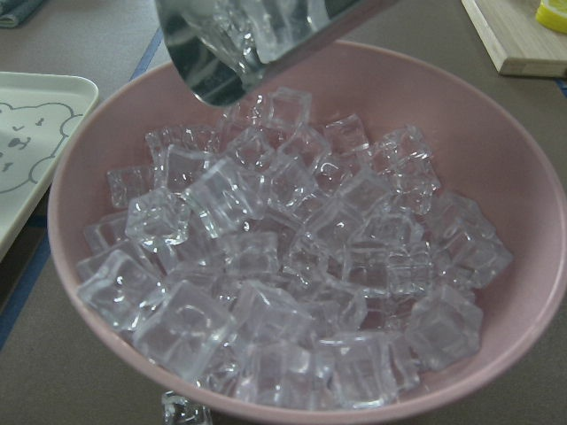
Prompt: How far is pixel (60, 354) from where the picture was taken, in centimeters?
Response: roughly 21.0 centimeters

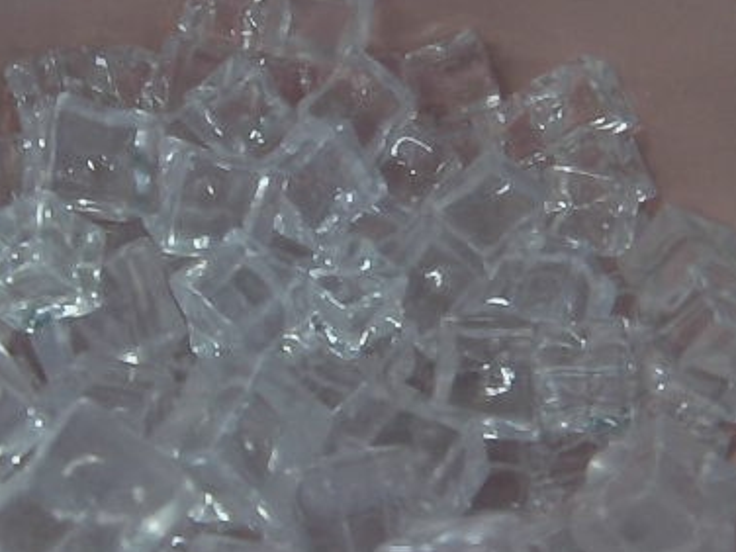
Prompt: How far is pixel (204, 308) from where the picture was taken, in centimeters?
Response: roughly 18.2 centimeters

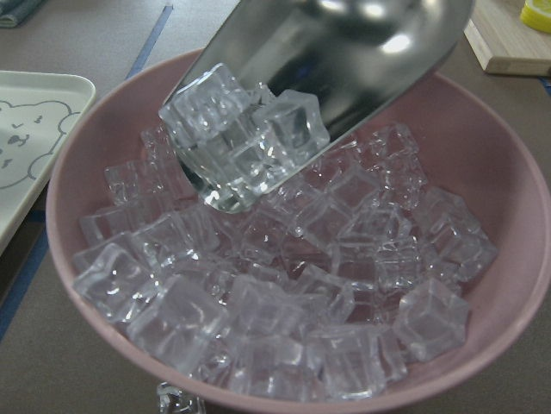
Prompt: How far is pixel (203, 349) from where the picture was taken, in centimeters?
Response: roughly 13.0 centimeters

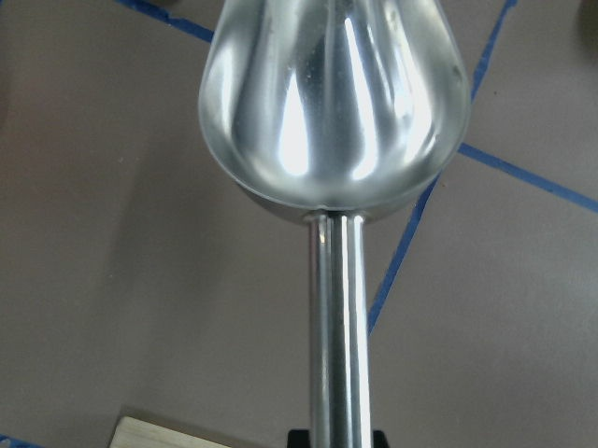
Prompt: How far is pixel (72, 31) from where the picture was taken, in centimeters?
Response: roughly 35.0 centimeters

